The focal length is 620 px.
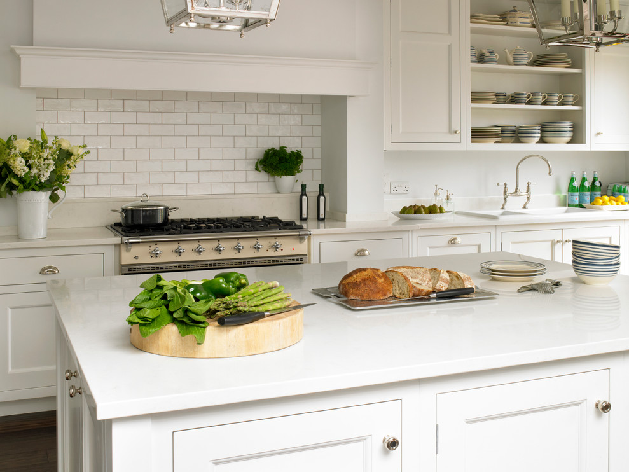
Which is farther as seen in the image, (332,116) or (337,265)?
(332,116)

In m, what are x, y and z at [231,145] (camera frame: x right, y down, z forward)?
(-0.59, -0.64, 4.43)

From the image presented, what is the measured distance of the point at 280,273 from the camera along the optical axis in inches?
98.7

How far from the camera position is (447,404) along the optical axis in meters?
1.44

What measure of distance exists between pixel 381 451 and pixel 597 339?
1.99ft

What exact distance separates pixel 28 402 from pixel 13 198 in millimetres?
1220

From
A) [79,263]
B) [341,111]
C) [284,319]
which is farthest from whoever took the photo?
[341,111]

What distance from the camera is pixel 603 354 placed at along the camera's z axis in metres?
1.59

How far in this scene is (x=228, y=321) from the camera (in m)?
1.39

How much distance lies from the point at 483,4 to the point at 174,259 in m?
3.25

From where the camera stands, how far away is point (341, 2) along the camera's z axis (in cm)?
417

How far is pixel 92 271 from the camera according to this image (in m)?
3.50

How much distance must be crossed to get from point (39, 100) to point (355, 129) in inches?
80.8

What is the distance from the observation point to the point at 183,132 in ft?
14.1

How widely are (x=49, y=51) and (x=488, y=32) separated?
319 cm

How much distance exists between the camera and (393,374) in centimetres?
132

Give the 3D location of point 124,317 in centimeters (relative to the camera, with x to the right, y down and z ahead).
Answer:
(-54, 23, 179)

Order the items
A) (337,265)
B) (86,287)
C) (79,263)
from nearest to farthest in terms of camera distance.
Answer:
(86,287) < (337,265) < (79,263)

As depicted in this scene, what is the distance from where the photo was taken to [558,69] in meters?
4.90

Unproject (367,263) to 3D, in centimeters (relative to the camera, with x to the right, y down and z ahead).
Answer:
(23, 12, 266)

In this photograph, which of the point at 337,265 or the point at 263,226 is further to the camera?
the point at 263,226

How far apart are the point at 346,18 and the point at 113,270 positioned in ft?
7.33
